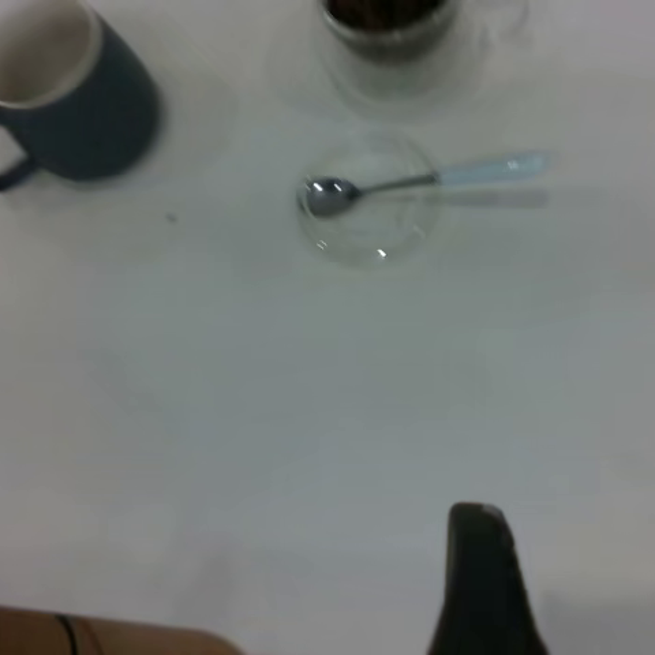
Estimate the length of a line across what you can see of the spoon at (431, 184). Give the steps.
True span: about 14.7 cm
Opposite edges: (300, 200), (543, 171)
Span in the image = sqrt((543 - 300)^2 + (200 - 171)^2) = 245 px
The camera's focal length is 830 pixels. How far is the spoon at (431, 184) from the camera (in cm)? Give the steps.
Distance = focal length * true span / span in the image = 830 * 14.7 / 245 = 49.8 cm
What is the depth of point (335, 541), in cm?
44.9
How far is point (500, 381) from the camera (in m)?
0.458
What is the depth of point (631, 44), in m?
0.512
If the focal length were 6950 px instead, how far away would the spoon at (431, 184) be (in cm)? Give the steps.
Distance = focal length * true span / span in the image = 6950 * 14.7 / 245 = 417.0 cm
